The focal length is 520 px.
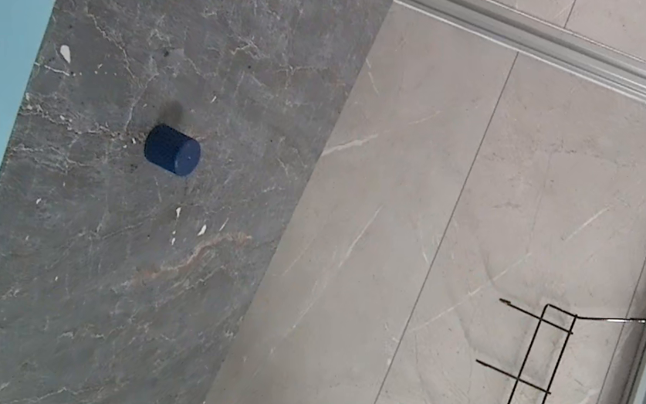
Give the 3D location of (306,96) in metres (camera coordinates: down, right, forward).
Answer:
(-0.103, -0.013, 0.558)

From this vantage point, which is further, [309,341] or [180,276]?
[309,341]

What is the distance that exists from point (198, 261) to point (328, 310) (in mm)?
239

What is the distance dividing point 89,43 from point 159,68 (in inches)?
2.23

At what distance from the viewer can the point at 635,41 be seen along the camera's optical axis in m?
0.606

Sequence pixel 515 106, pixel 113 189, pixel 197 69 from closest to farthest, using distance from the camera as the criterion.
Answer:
pixel 113 189 < pixel 197 69 < pixel 515 106

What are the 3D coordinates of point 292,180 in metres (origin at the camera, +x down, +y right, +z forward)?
(-0.023, -0.029, 0.611)

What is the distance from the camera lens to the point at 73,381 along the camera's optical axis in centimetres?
39.2

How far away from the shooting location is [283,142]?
553 millimetres

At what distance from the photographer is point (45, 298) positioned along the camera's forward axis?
339 mm

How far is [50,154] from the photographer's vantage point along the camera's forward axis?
0.303 metres

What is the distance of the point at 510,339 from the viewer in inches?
24.27

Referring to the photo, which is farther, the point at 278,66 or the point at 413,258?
the point at 413,258

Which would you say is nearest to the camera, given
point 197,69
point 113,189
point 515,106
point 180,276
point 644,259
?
point 113,189

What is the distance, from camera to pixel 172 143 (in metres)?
0.363

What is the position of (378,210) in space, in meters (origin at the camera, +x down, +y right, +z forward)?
(0.011, 0.079, 0.696)

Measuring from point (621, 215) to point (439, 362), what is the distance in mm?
299

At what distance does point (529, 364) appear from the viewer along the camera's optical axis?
603mm

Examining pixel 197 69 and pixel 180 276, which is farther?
pixel 180 276

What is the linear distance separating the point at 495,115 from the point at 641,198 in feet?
0.724

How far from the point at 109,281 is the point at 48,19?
0.174m

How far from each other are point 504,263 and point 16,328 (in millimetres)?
513

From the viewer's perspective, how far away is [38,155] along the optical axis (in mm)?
297
